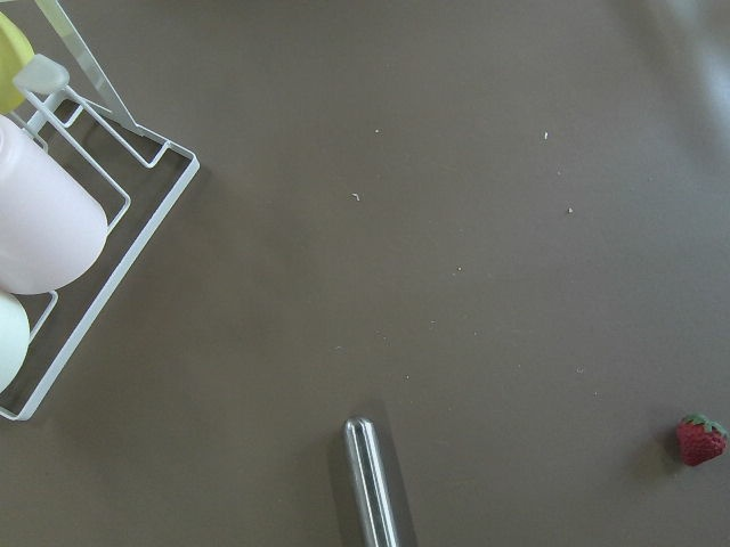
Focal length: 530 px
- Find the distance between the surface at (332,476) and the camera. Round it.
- Approx. 0.37 m.
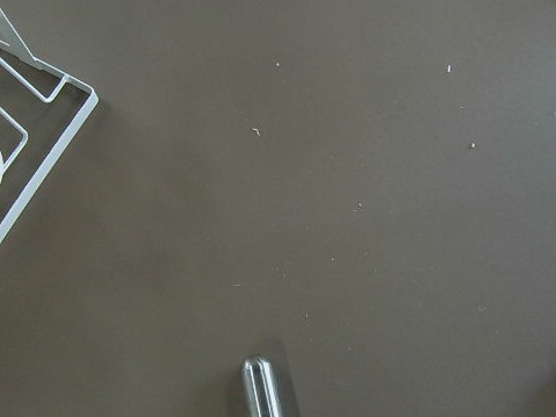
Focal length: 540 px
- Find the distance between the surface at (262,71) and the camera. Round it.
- Approx. 0.45 m.
